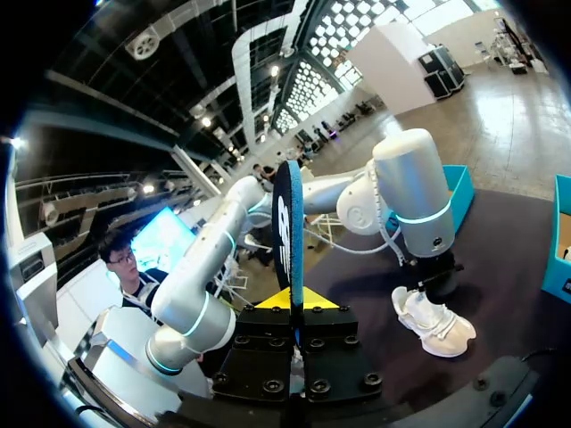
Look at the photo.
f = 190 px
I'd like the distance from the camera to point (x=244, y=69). About 4.46 m.
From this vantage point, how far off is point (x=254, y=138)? About 7.87 m.
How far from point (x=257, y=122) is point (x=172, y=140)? About 3.98 m.
